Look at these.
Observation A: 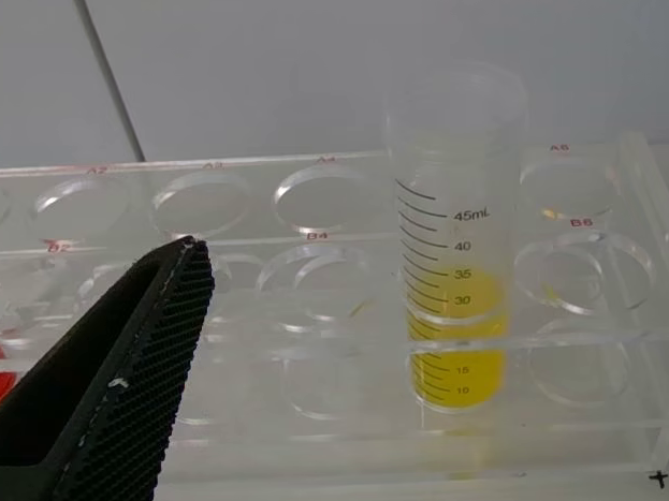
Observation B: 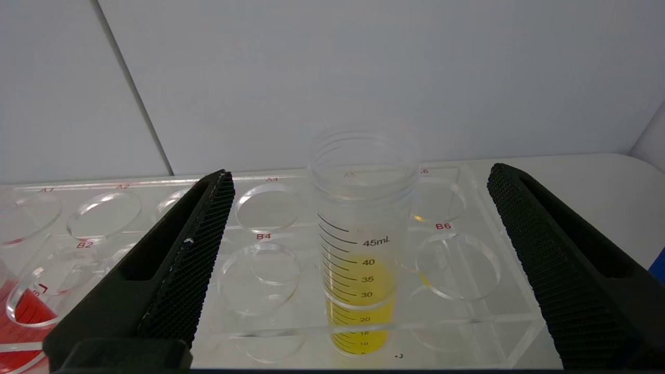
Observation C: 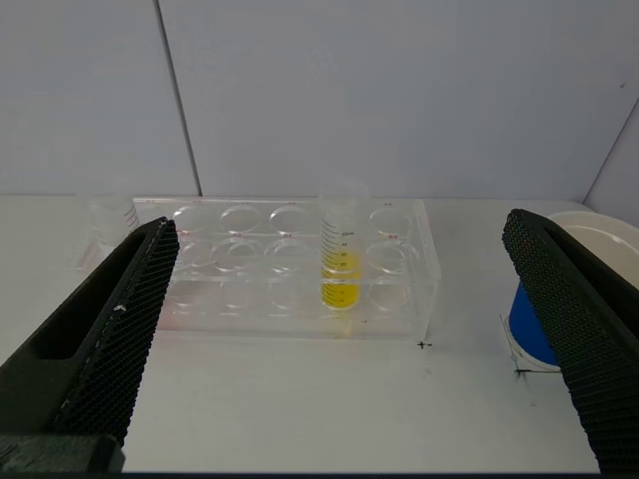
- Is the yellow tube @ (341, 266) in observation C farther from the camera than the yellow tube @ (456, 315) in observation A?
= Yes.
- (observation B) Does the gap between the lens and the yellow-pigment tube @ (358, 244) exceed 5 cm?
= Yes.
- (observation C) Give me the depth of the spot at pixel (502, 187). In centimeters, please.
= 44.4
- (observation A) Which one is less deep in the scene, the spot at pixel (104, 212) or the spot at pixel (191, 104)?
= spot at pixel (104, 212)
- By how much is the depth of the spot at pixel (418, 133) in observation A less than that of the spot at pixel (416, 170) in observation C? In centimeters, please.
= 29.2
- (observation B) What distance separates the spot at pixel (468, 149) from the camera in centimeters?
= 28.6
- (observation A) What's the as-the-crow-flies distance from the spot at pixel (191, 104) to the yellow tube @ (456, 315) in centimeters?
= 20.5
